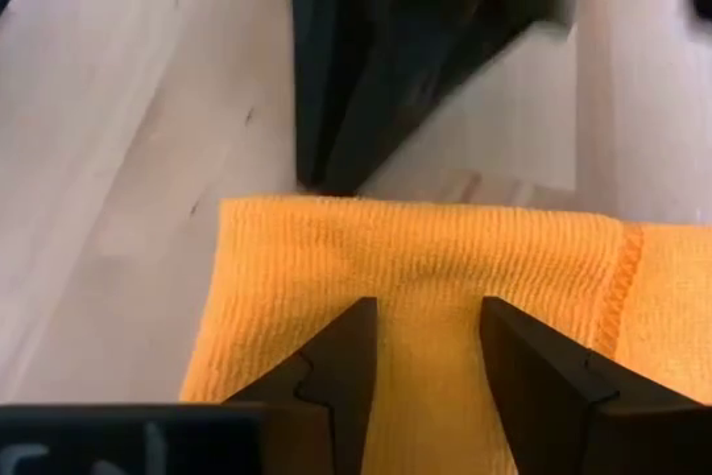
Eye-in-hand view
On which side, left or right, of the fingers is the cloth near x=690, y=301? right
